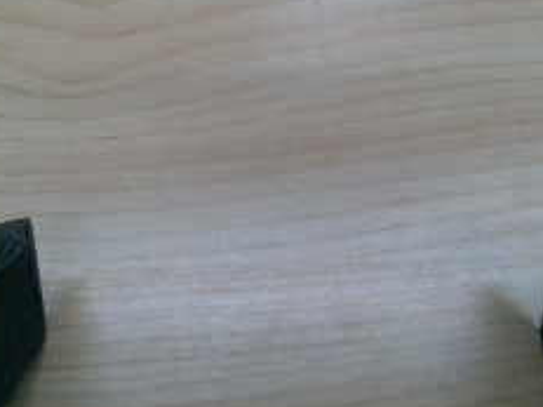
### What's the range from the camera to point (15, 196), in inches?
5 in.

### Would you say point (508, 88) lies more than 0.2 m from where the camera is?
No.

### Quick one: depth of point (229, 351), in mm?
109 mm.

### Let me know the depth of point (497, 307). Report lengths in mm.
116 mm.

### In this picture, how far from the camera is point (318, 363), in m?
0.11 m.

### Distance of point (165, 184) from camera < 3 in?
No.

